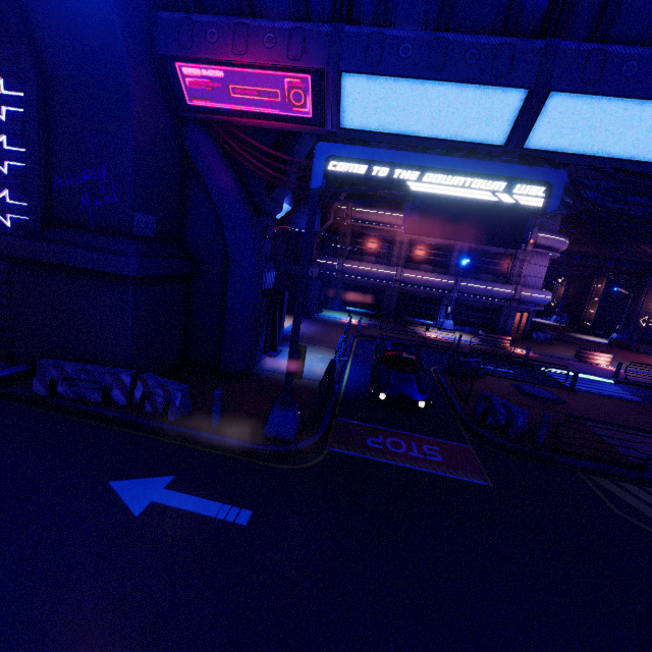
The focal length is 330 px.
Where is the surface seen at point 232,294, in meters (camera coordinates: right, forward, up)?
(-3.25, 11.36, 1.08)

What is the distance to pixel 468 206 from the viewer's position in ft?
23.2

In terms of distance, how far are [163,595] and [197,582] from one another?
453 mm

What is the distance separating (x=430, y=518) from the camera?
6.88 m

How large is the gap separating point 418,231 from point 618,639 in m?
7.70

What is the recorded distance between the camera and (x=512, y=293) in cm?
2686

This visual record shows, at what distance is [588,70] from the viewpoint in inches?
293

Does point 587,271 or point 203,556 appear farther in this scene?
point 587,271

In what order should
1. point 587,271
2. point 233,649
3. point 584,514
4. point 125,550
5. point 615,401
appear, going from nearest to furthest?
point 233,649, point 125,550, point 584,514, point 615,401, point 587,271

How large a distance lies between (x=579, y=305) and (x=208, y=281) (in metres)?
54.2

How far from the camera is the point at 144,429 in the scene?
329 inches

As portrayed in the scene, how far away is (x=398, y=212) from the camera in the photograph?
2705 cm

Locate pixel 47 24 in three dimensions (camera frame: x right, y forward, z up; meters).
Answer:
(-6.84, 8.01, 7.39)

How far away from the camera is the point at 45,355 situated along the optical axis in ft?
32.4

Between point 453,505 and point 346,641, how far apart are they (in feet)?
12.8

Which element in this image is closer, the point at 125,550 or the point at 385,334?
the point at 125,550

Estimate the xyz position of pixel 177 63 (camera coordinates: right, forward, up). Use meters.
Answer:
(-4.06, 8.93, 7.19)

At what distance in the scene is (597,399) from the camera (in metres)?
15.9

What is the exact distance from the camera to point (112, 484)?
6.45 m

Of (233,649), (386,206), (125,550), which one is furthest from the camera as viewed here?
(386,206)

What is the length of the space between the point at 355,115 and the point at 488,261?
22.9 meters

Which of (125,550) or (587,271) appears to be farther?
(587,271)

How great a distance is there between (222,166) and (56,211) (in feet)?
16.3
